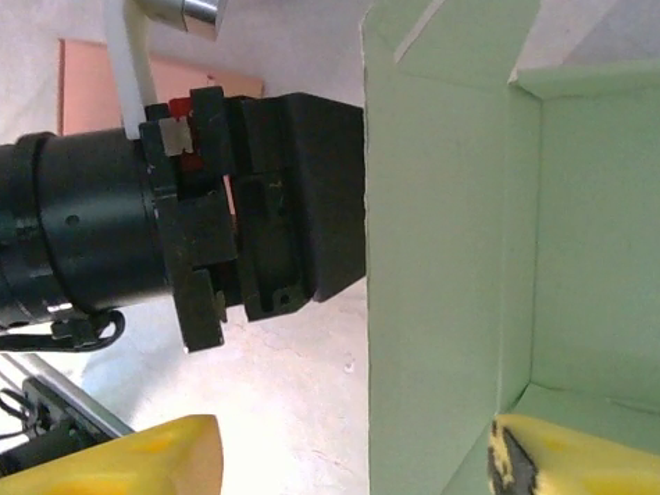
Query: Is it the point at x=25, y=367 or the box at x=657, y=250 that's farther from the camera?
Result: the point at x=25, y=367
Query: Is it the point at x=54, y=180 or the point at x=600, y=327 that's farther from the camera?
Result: the point at x=600, y=327
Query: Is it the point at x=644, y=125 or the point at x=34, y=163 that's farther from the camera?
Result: the point at x=644, y=125
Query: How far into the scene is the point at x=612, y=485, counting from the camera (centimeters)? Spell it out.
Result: seven centimetres
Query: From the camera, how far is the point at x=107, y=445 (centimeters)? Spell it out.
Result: eight centimetres
